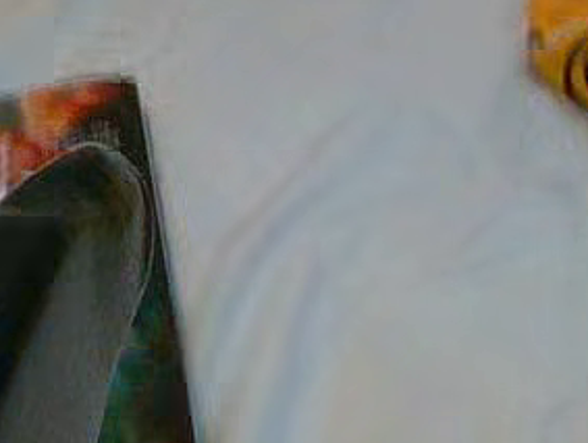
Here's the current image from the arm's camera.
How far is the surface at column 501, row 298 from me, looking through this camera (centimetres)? 28.5cm
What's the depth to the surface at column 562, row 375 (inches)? 10.2in
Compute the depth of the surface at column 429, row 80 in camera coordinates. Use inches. 15.3in
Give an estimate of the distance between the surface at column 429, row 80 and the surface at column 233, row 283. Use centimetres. 15.2cm
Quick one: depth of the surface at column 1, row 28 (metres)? 0.452m
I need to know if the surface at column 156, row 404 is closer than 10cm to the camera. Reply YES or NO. NO
